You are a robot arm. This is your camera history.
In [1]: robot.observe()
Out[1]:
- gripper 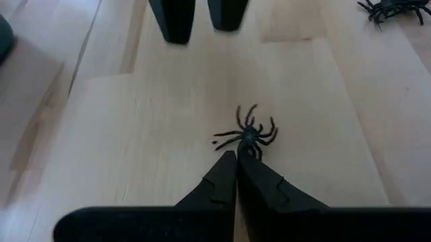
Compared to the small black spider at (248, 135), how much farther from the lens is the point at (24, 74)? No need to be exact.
4 centimetres farther.

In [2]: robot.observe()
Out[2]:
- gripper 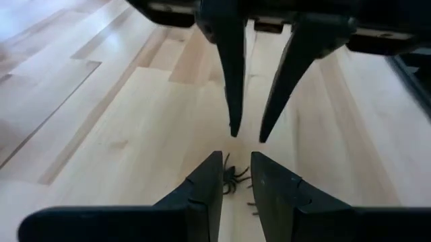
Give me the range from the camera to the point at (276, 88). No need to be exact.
Estimated at 13 centimetres.

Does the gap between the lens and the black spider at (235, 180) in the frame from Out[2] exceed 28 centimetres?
nope

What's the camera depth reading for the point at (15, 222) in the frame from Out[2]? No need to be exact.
The point at (15, 222) in the frame from Out[2] sits about 14 centimetres away.

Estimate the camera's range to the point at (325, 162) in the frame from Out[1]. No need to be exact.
About 10 centimetres from the camera.

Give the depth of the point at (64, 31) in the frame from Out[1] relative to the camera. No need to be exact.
Looks like 17 centimetres.

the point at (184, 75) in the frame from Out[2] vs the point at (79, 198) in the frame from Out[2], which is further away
the point at (184, 75) in the frame from Out[2]

